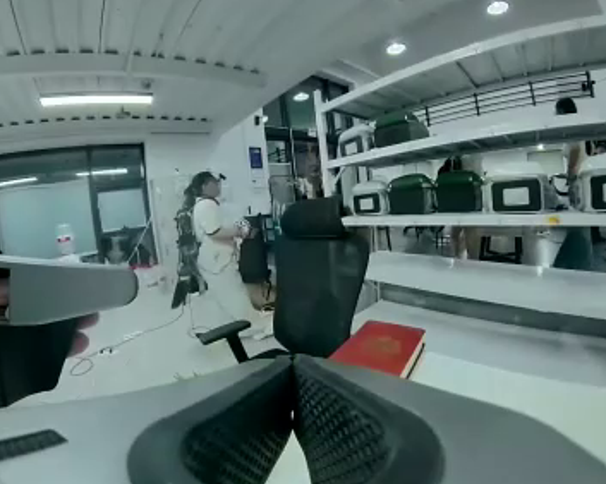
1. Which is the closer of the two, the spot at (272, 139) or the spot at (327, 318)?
The spot at (327, 318).
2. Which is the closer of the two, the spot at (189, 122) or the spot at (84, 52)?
The spot at (84, 52).
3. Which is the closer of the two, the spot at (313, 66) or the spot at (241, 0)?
The spot at (241, 0).
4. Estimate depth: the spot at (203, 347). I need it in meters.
About 2.16 m.
